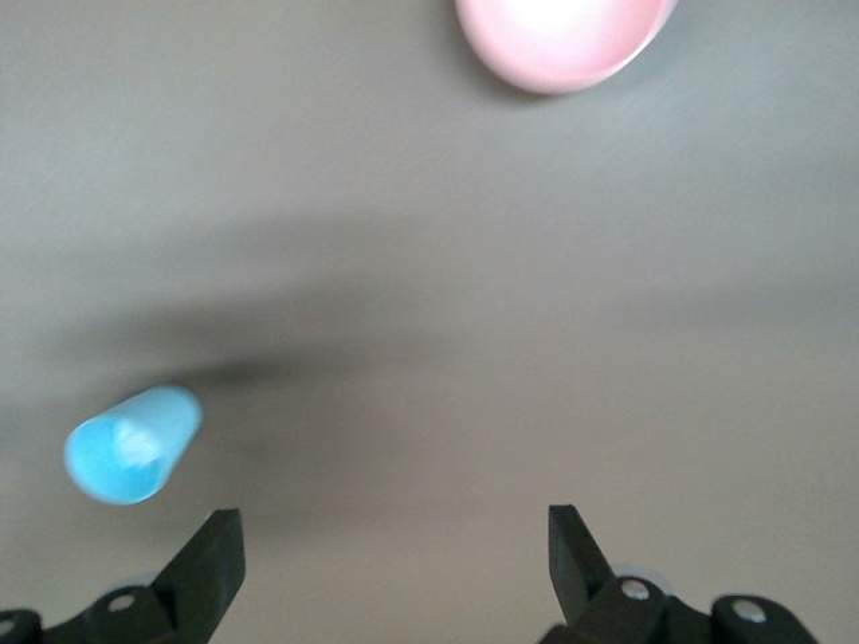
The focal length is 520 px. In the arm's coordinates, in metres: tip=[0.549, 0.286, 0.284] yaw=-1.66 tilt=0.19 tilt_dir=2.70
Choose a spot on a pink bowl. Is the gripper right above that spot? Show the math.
Pink bowl: at (544, 46)
Where the gripper would land: (438, 296)
Error right in the image ≈ 0.078 m
Error up in the image ≈ 0.187 m
Image right, in the arm's axes = (cos(yaw), sin(yaw)) = (cos(-1.66), sin(-1.66)) = (-0.089, -0.996)
Image up, in the arm's axes = (-sin(yaw), cos(yaw)) = (0.996, -0.089)
Move = error right · image right + error up · image up = 0.078 · (-0.089, -0.996) + 0.187 · (0.996, -0.089) = (0.179, -0.094) m
New position = tip + move = (0.549, 0.286) + (0.179, -0.094) = (0.728, 0.192) m
Distance to move = √(0.179² + (-0.094)²) = 0.202 m
Lined up (within 0.02 m)? 0.202 ≥ 0.02, so no
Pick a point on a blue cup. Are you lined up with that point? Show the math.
Blue cup: at (156, 439)
Where the gripper would land: (438, 296)
Error right in the image ≈ -0.216 m
Error up in the image ≈ -0.094 m
Image right, in the arm's axes = (cos(yaw), sin(yaw)) = (cos(-1.66), sin(-1.66)) = (-0.089, -0.996)
Image up, in the arm's axes = (-sin(yaw), cos(yaw)) = (0.996, -0.089)
Move = error right · image right + error up · image up = -0.216 · (-0.089, -0.996) + (-0.094) · (0.996, -0.089) = (-0.074, 0.224) m
New position = tip + move = (0.549, 0.286) + (-0.074, 0.224) = (0.475, 0.510) m
Distance to move = √((-0.074)² + 0.224²) = 0.236 m
Lined up (within 0.02 m)? 0.236 ≥ 0.02, so no
